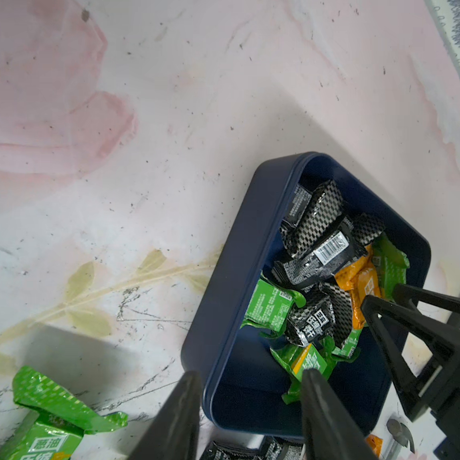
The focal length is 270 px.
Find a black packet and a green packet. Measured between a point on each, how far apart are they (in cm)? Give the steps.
Black packet: at (311, 320), depth ≈ 24.4 cm
Green packet: at (388, 258), depth ≈ 25.6 cm
Gap across the image ≈ 9.2 cm
Depth gap = 25.6 - 24.4 = 1.2 cm
Total distance = √(gap across the image² + depth gap²) = √(9.2² + 1.2²) = 9.3 cm
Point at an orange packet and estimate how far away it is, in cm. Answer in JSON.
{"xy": [345, 276], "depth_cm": 24.5}
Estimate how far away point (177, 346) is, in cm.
21.0
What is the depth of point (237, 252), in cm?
19.6
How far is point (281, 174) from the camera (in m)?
0.186
